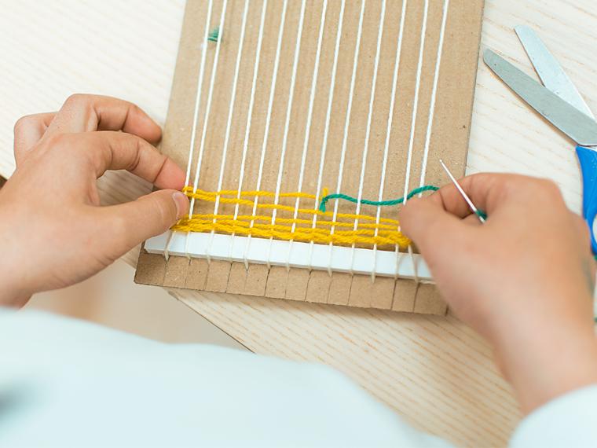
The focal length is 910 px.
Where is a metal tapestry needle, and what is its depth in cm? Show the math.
Location: (463, 193)
Edge pixels: (439, 159), (484, 223)
Apparent size = sqrt((484 - 439)^2 + (223 - 159)^2) = 78 px
Real size ≈ 4.1 cm
Depth = focal length * real size / apparent size = 910 * 4.1 / 78 = 47.8 cm
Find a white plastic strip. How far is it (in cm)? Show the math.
Location: (282, 253)
Edge pixels: (148, 241), (428, 269)
Apparent size = sqrt((428 - 148)^2 + (269 - 241)^2) = 281 px
Real size ≈ 15.9 cm
Depth = focal length * real size / apparent size = 910 * 15.9 / 281 = 51.5 cm
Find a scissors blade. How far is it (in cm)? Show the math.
Location: (551, 69)
Edge pixels: (517, 27), (593, 118)
Apparent size = sqrt((593 - 517)^2 + (118 - 27)^2) = 119 px
Real size ≈ 6.9 cm
Depth = focal length * real size / apparent size = 910 * 6.9 / 119 = 52.8 cm
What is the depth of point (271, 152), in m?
0.532
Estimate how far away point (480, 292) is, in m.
0.420
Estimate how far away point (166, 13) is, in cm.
57.3
